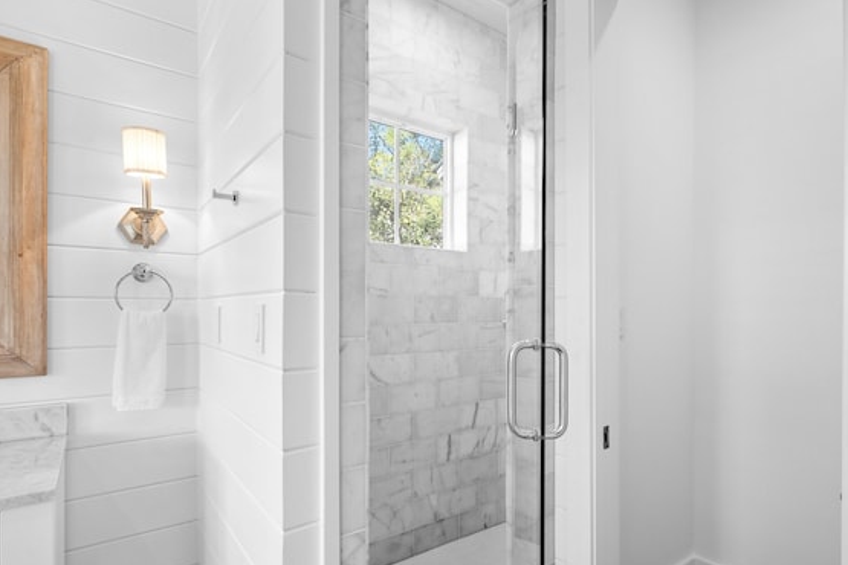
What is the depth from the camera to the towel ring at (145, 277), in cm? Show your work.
Edges: (113, 289), (174, 289)
Actual span across the view: about 19.8 cm
Apparent span = 174 - 113 = 61 px
Focal length: about 480 px
Distance = focal length * actual span / apparent span = 480 * 19.8 / 61 = 155.8 cm
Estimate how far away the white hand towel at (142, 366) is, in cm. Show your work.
Edges: (143, 310), (137, 411)
Actual span across the view: about 31.1 cm
Apparent span = sqrt((143 - 137)^2 + (411 - 310)^2) = 101 px
Distance = focal length * actual span / apparent span = 480 * 31.1 / 101 = 147.8 cm
